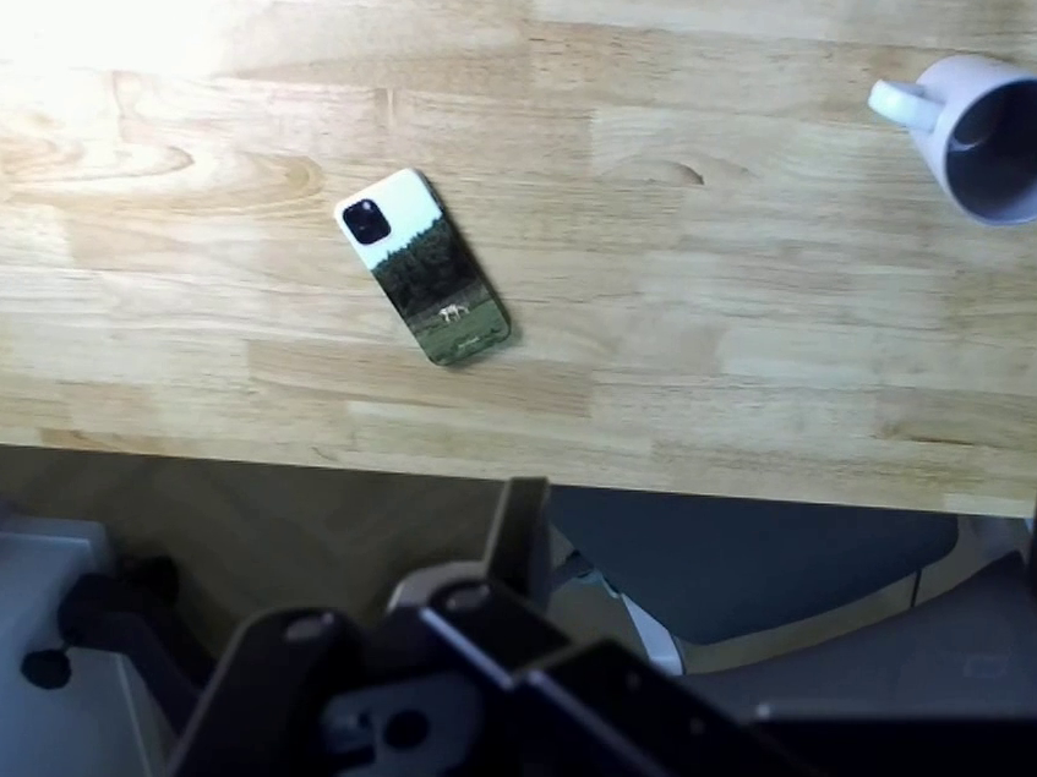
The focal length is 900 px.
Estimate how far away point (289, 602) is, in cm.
179.6
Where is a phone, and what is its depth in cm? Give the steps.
Position in the image: (402, 234)
Edges: (371, 186), (477, 353)
Size in pixels = sqrt((477 - 371)^2 + (353 - 186)^2) = 198 px
Real size: about 14.9 cm
Distance from the camera = focal length * real size / size in pixels = 900 * 14.9 / 198 = 67.7 cm
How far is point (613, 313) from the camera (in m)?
0.705
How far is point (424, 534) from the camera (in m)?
1.694
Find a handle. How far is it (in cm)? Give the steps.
Position in the image: (901, 103)
Edges: (872, 88), (938, 118)
Size in pixels = sqrt((938 - 872)^2 + (118 - 88)^2) = 72 px
Real size: about 4.2 cm
Distance from the camera = focal length * real size / size in pixels = 900 * 4.2 / 72 = 52.5 cm
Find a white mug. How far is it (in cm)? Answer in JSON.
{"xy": [999, 121], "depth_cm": 61.0}
